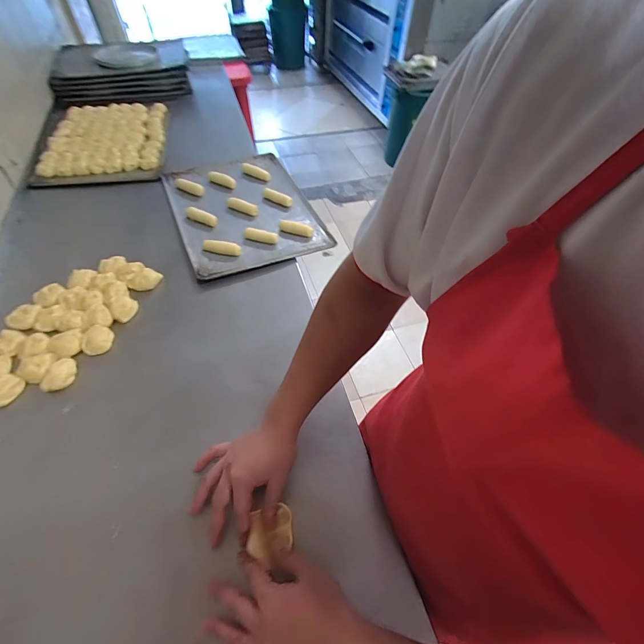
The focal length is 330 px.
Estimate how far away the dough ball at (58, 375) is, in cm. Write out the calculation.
Edge pixels: (43, 376), (75, 376)
Real size ≈ 5.5 cm
Apparent size = 75 − 43 = 32 px
Distance = focal length × real size / apparent size = 330 × 5.5 / 32 = 56.7 cm
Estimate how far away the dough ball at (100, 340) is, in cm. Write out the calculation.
Edge pixels: (81, 340), (113, 340)
Real size ≈ 5.8 cm
Apparent size = 113 − 81 = 32 px
Distance = focal length × real size / apparent size = 330 × 5.8 / 32 = 59.8 cm
